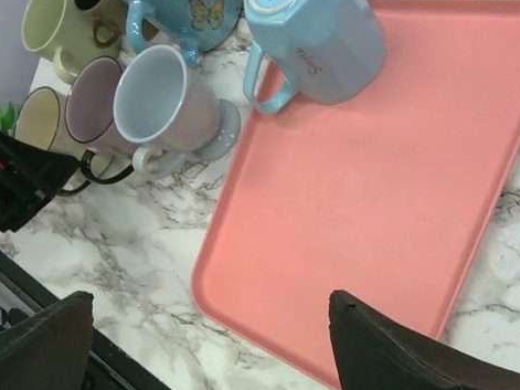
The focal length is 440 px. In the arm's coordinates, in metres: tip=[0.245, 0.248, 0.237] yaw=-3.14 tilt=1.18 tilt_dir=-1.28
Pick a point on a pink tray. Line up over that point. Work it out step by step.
Pink tray: at (364, 197)
Going straight down, the gripper lands at: (383, 321)
Error right in the image ≈ -0.005 m
Error up in the image ≈ 0.098 m
Image right, in the arm's axes = (cos(yaw), sin(yaw)) = (cos(-3.14), sin(-3.14)) = (-1.000, -0.002)
Image up, in the arm's axes = (-sin(yaw), cos(yaw)) = (0.002, -1.000)
Move = error right × image right + error up × image up = -0.005 × (-1.000, -0.002) + 0.098 × (0.002, -1.000) = (0.005, -0.098) m
Target = tip + move = (0.245, 0.248) + (0.005, -0.098) = (0.250, 0.150) m
Length of the move = √(0.005² + (-0.098)²) = 0.098 m
Lined up to begin with (within 0.02 m)? 0.098 ≥ 0.02, so no
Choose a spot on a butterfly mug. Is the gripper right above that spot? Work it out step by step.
Butterfly mug: at (195, 10)
Going straight down, the gripper lands at: (383, 321)
Error right in the image ≈ -0.130 m
Error up in the image ≈ 0.289 m
Image right, in the arm's axes = (cos(yaw), sin(yaw)) = (cos(-3.14), sin(-3.14)) = (-1.000, -0.002)
Image up, in the arm's axes = (-sin(yaw), cos(yaw)) = (0.002, -1.000)
Move = error right × image right + error up × image up = -0.130 × (-1.000, -0.002) + 0.289 × (0.002, -1.000) = (0.131, -0.289) m
Target = tip + move = (0.245, 0.248) + (0.131, -0.289) = (0.376, -0.041) m
Length of the move = √(0.131² + (-0.289)²) = 0.317 m
Lined up (within 0.02 m)? 0.317 ≥ 0.02, so no
